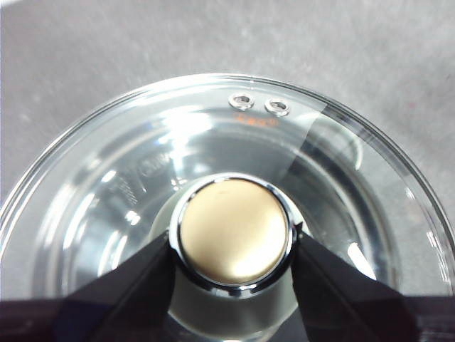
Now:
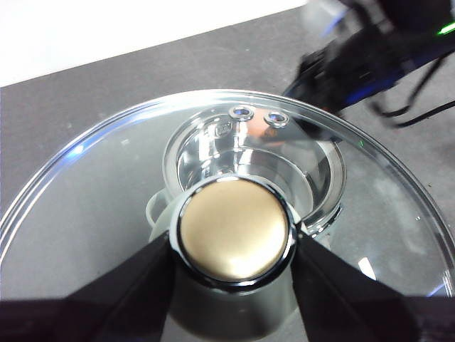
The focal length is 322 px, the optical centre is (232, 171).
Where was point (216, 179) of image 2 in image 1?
moved
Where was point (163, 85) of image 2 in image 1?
[57, 66]
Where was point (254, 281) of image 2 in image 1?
moved
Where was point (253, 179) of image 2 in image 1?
moved
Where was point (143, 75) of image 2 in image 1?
[25, 52]
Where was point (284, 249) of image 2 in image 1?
moved
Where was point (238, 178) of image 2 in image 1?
moved
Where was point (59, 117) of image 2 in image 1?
out of view
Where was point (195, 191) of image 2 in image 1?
moved
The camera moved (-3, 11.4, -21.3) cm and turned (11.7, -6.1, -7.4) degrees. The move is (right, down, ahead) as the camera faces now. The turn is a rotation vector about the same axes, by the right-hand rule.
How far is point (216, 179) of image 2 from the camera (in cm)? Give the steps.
Same point in image 1: it moved, so can't triangulate
Depth by eye ≈ 11.7 cm
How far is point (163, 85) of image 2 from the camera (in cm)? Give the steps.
Same point in image 1: (57, 66)
Lens distortion: small
Corrected for the turn = (57, 66) rotated by (-11.7, 6.1, 7.4) degrees = (115, 121)
Parallax in x = 115 - 163 = -48 px
Pixels from centre = 115 - 232 = -117 px
Depth = (focal length × move right - pixels from centre × move ahead) / parallax = (322 × (-3) - (-117) × (-21.3)) / (-48) = (-966 - 2492.1) / (-48) = -3458.1 / (-48) = 72.0 cm
